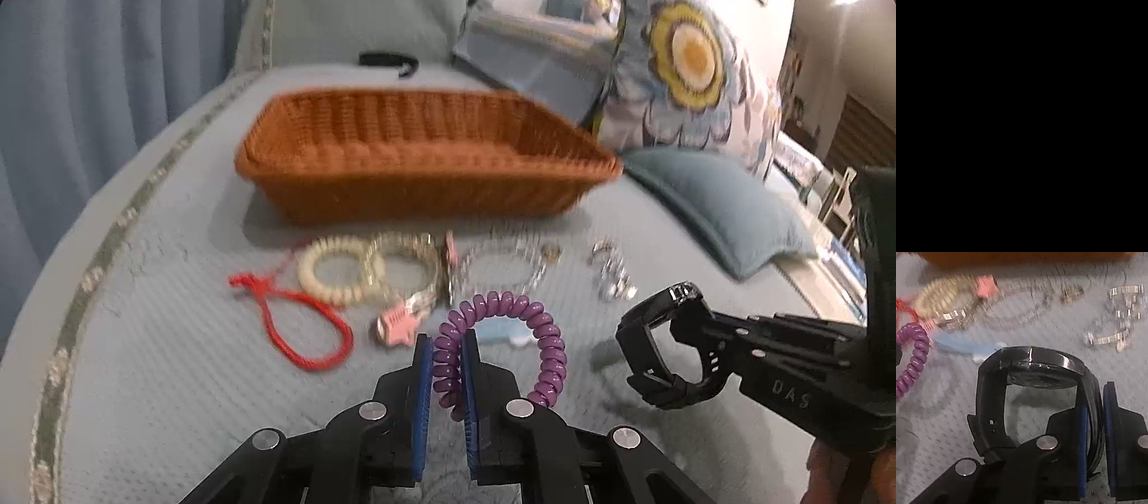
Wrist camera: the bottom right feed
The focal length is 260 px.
[request] What distance separates the surface at (1140,502) from the surface at (1127,461)? I need it in mm.
[reply] 63 mm
[request] Is the surface at (931,354) or the surface at (1127,461) the nearer one?
[reply] the surface at (1127,461)
[request] Tell me if the surface at (1013,461) is beyond 60 mm from the camera.
[reply] yes
[request] In this picture, how far from the camera is the surface at (1140,502)? I need it in mm.
[reply] 115 mm
